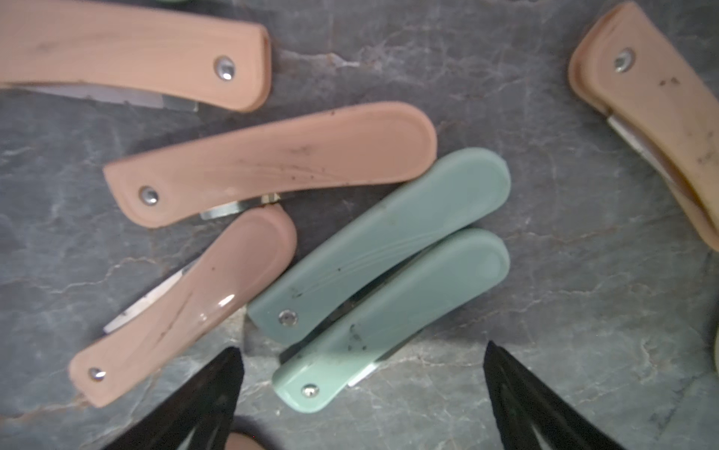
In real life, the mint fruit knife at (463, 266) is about 3.8 in long.
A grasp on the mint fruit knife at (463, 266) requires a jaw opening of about 0.8 in.
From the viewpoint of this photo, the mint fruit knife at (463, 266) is 3.5 in away.
